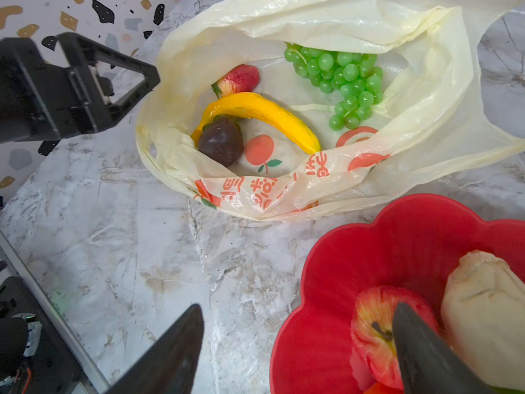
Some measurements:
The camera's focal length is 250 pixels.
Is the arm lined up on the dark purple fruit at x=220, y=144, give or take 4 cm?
No.

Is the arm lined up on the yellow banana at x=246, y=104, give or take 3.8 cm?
No.

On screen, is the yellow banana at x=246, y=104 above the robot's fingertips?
Yes.

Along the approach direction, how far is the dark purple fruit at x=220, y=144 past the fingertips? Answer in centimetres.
About 22.3 cm, forward only.

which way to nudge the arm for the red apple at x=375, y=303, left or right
Pretty sure it's right.

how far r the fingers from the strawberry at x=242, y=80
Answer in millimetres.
The strawberry at x=242, y=80 is 331 mm away.

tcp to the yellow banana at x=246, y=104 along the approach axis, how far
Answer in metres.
Estimated 0.278 m.

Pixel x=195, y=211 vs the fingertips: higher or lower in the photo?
Pixel x=195, y=211 is higher in the photo.

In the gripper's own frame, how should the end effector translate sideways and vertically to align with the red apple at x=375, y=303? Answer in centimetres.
Move 5.4 cm to the right and 6.7 cm down.

